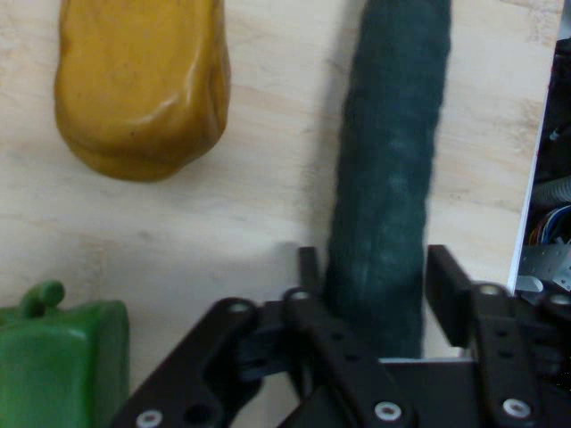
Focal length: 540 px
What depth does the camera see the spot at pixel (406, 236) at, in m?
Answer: 0.170 m
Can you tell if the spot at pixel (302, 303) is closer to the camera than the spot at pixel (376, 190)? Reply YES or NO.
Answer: YES
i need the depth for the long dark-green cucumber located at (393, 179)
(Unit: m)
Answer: 0.171 m
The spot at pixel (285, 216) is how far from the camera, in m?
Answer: 0.204 m
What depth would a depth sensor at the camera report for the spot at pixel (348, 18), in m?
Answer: 0.215 m
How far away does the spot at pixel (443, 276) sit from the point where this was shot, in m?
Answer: 0.167 m
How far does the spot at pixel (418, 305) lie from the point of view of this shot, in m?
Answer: 0.179 m
